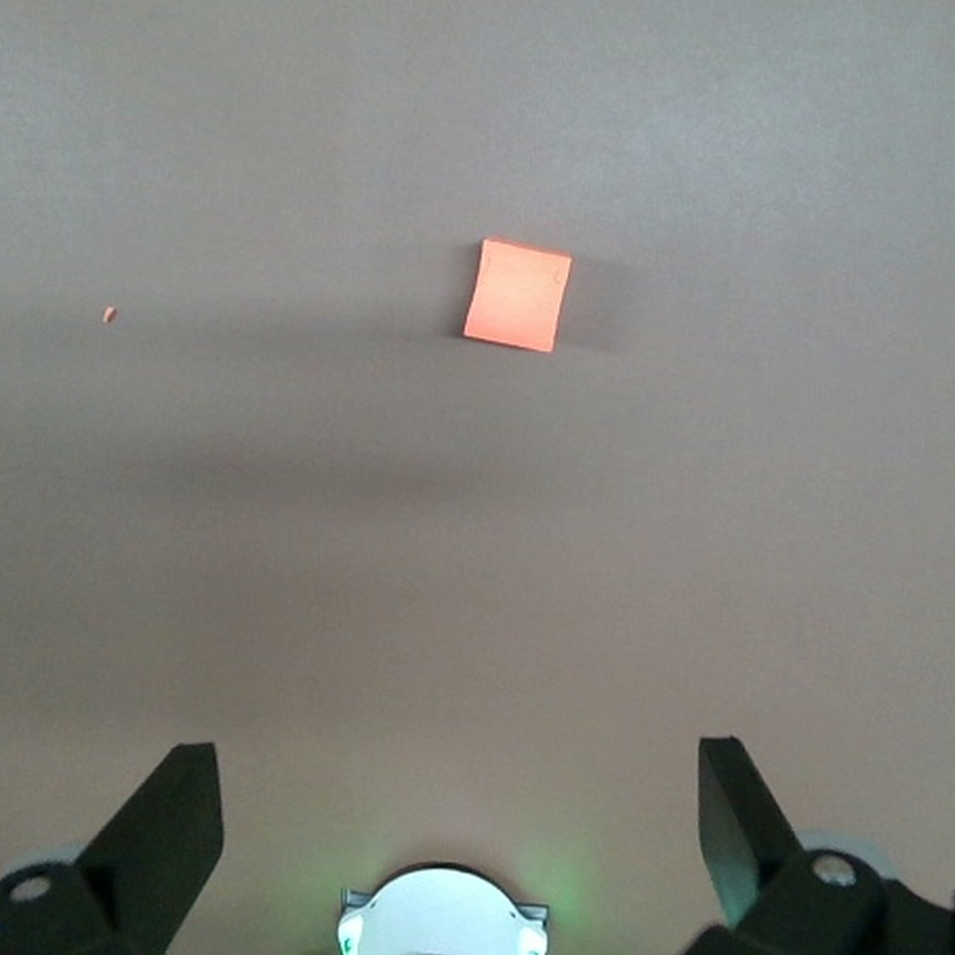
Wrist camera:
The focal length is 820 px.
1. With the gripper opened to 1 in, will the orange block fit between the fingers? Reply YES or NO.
NO
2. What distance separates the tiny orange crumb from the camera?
23.6 in
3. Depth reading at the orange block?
21.0 in
